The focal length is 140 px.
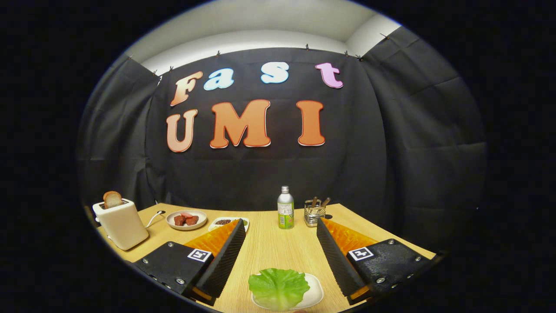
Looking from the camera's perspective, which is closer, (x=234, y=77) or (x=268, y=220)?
(x=268, y=220)

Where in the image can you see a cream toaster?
(121, 224)

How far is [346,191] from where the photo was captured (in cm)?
82.7

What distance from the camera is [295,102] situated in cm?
81.0

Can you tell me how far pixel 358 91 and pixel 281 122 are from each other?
0.649 m

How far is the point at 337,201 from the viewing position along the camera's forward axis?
2.728 ft

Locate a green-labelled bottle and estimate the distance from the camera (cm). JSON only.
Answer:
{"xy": [285, 207], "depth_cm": 50.8}

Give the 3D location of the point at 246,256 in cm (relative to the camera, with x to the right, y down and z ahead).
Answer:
(-10.6, 32.3, 32.6)

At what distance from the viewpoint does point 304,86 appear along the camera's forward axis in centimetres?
80.9

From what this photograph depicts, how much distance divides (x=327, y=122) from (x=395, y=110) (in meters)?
0.549

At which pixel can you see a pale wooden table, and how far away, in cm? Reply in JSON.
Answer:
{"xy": [269, 251], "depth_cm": 36.0}

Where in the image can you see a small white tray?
(316, 292)

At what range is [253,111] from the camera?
2.644 feet

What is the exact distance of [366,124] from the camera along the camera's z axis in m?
0.814

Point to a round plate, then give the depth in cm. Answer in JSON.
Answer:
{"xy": [186, 220], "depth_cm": 48.2}

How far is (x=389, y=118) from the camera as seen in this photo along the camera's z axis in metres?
0.759

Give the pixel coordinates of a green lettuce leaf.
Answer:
(278,288)

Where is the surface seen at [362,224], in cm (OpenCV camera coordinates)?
(34.0, 30.8, 48.6)

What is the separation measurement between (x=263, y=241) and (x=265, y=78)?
104.3cm

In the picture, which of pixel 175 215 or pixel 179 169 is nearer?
pixel 175 215

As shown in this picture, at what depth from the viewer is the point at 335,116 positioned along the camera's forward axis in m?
0.815

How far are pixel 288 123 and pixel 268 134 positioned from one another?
0.474ft
